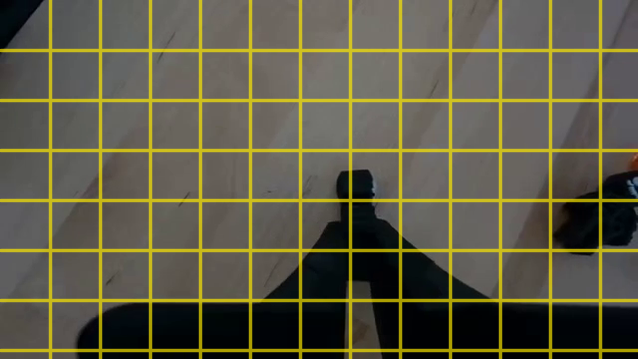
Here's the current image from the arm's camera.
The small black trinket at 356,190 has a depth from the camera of 104 mm.
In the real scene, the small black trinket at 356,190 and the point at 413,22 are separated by 67 mm, point to point.
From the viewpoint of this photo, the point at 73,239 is 103 mm away.
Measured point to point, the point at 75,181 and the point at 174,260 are 42 mm apart.
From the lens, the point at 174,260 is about 104 mm away.
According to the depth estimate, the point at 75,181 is 106 mm from the camera.
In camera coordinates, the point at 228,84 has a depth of 112 mm.
